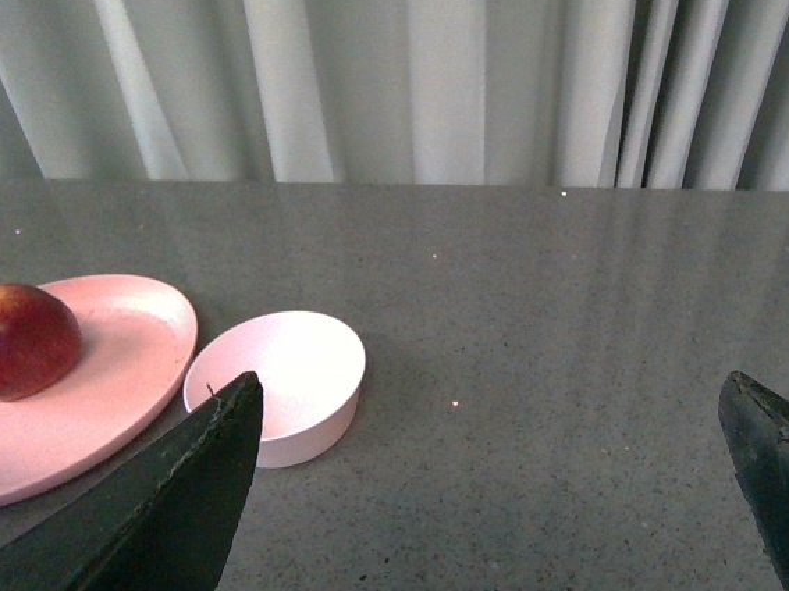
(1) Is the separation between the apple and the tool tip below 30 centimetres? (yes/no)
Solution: No
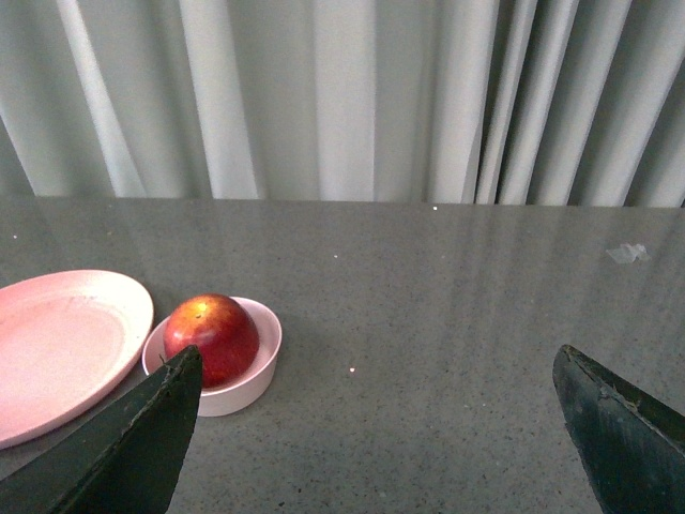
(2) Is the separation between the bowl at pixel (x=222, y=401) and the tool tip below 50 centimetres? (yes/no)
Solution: Yes
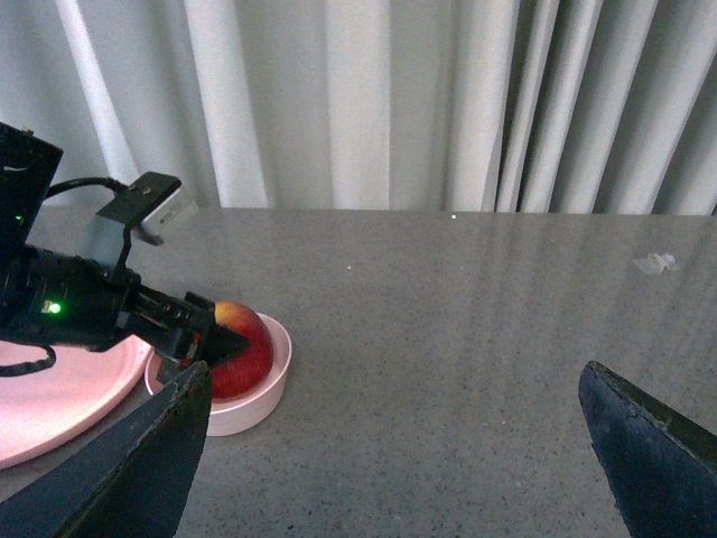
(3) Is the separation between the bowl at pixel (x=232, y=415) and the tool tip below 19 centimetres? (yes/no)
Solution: No
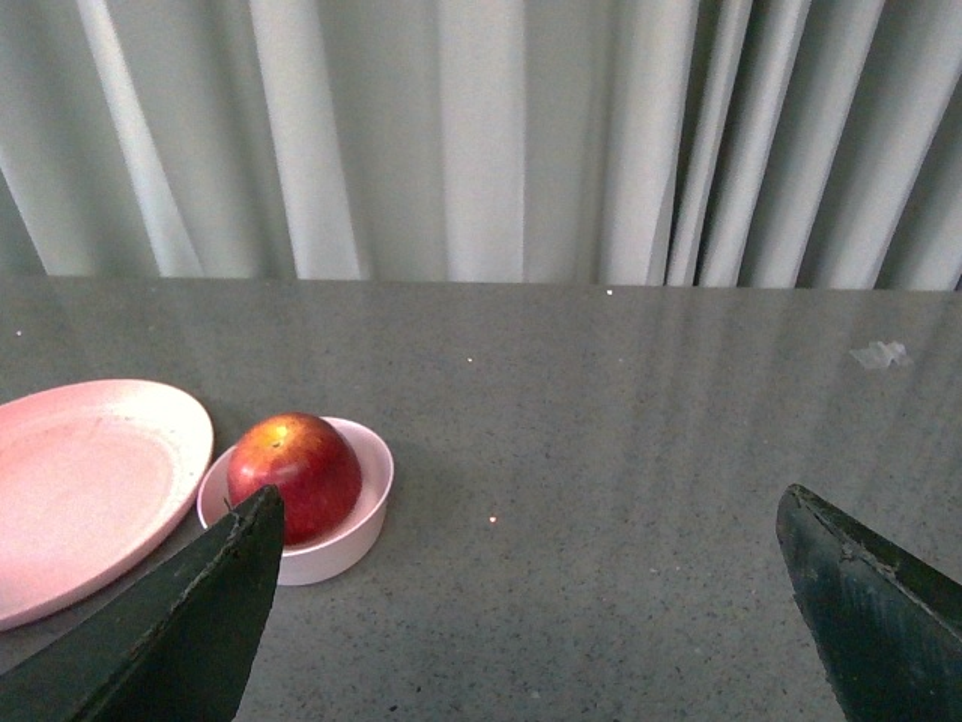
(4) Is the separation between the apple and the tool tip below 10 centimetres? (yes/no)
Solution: No
